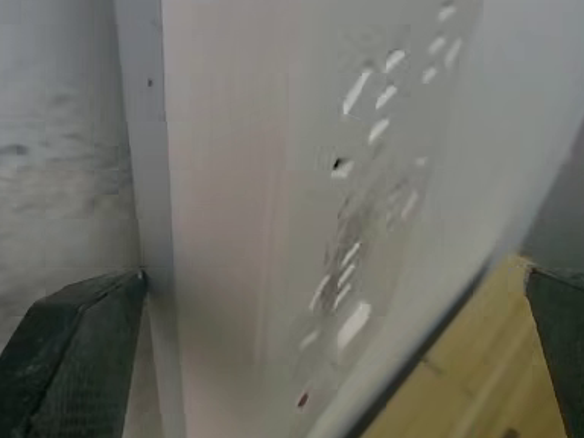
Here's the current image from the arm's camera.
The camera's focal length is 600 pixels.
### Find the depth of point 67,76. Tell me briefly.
Point 67,76 is at a depth of 8.5 centimeters.

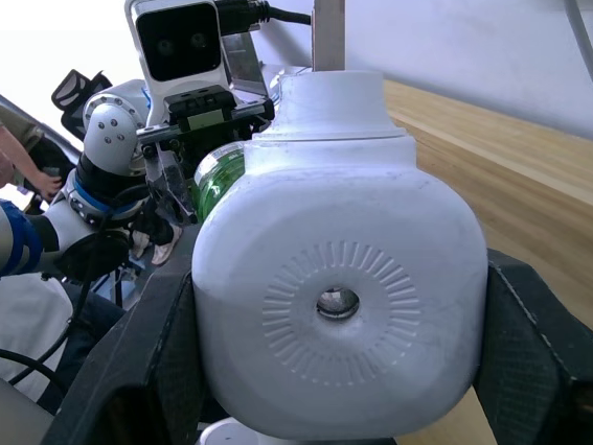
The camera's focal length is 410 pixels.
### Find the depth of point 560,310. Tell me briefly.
Point 560,310 is at a depth of 6.6 centimeters.

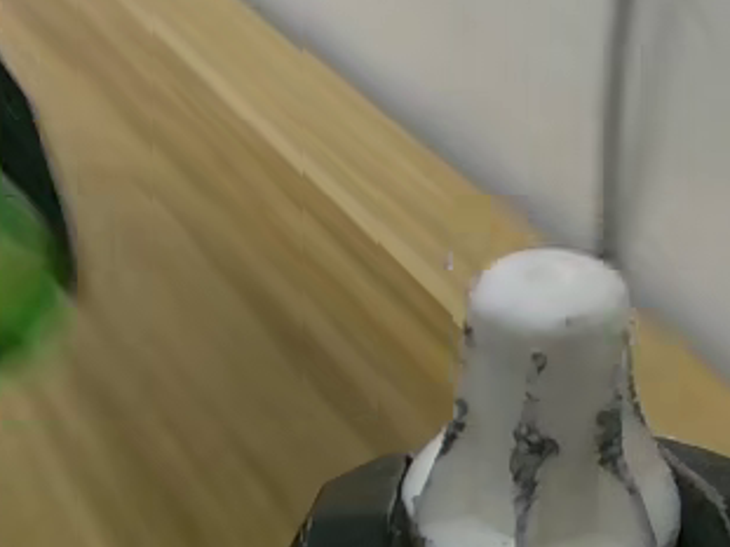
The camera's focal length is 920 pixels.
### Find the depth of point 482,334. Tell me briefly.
Point 482,334 is at a depth of 7.2 centimeters.

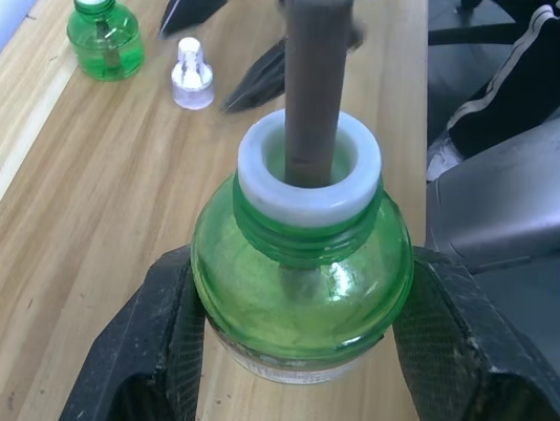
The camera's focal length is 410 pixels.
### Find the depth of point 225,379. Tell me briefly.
Point 225,379 is at a depth of 18.1 centimeters.

